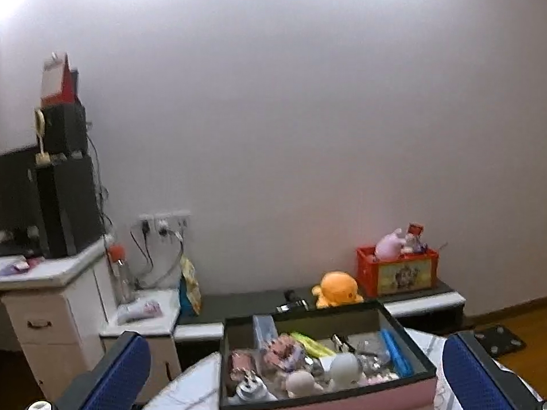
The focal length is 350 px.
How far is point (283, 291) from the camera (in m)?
1.565
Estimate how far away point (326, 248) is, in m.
1.604
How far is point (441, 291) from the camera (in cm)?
143.1
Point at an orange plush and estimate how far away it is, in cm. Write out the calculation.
Position in the image: (338, 287)
Opposite edges: (311, 292), (357, 285)
Apparent span = √((357 − 311)² + (292 − 285)²) = 47 px
Real span ≈ 19.1 cm
Depth = focal length × real span / apparent span = 350 × 19.1 / 47 = 142.2 cm
